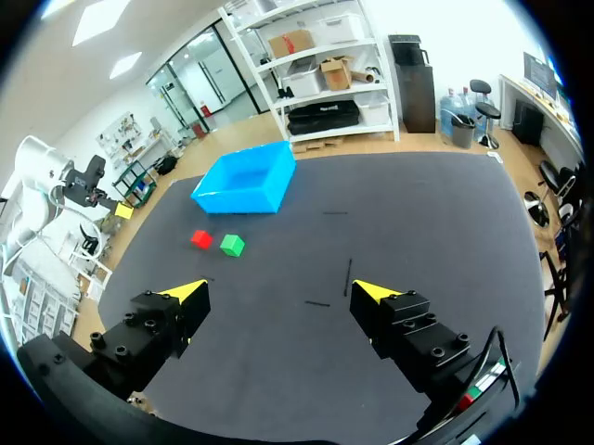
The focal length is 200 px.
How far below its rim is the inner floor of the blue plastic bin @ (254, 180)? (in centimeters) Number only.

7.1

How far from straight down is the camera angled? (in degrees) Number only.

43

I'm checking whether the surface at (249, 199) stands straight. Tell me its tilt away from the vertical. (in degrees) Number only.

2

